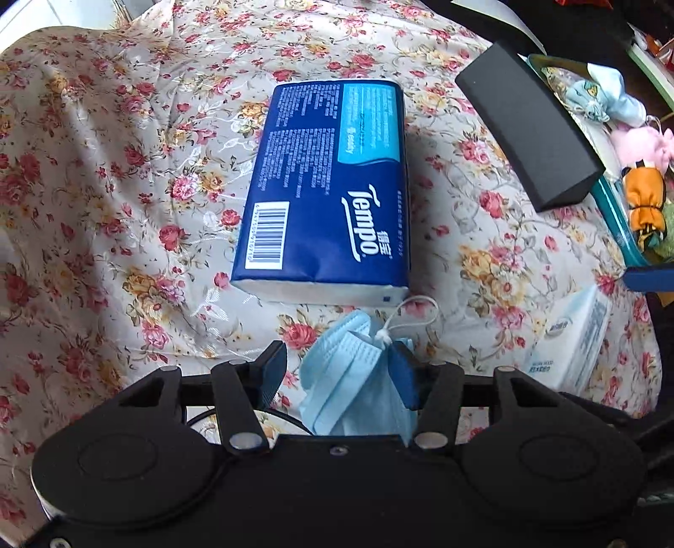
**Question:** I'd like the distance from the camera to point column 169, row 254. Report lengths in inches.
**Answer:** 8.6 inches.

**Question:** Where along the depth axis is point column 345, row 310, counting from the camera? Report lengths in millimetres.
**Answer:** 200 millimetres.

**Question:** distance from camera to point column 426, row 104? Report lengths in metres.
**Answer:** 0.250 metres.

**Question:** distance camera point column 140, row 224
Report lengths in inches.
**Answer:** 8.7 inches.

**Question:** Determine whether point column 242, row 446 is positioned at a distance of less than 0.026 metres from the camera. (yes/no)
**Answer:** No.

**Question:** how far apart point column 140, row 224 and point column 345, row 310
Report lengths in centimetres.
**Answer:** 18.2 centimetres.

